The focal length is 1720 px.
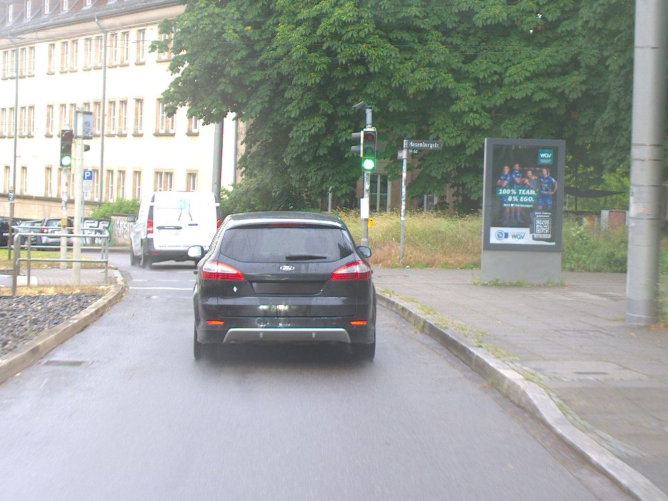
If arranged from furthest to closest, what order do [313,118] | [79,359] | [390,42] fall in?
1. [313,118]
2. [390,42]
3. [79,359]

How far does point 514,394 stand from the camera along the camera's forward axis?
14.1m

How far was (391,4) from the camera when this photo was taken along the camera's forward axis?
161 feet

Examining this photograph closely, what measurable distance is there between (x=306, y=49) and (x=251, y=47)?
157 inches

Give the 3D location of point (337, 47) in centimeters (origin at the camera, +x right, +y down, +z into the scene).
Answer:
(10, -590, 5028)

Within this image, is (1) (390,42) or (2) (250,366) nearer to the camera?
(2) (250,366)

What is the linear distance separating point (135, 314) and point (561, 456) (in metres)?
12.6

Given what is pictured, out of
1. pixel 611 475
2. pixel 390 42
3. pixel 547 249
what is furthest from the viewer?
pixel 390 42

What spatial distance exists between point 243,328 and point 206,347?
859 millimetres

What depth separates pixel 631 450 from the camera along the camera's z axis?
10543 millimetres

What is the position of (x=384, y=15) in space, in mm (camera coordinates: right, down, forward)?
(1428, -6631, 48995)

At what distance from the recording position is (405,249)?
131 ft

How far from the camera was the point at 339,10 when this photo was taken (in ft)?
162

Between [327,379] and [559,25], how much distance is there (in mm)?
37312

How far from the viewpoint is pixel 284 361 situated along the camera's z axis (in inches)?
632

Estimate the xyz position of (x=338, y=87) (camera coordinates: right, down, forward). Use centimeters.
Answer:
(14, -486, 5164)

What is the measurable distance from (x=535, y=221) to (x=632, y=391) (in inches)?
675

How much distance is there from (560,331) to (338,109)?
33239mm

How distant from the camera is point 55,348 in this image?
1703 centimetres

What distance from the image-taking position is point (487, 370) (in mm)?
15904

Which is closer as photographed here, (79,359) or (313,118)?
(79,359)

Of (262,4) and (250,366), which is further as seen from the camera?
(262,4)

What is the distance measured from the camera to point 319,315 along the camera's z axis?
15.9 metres
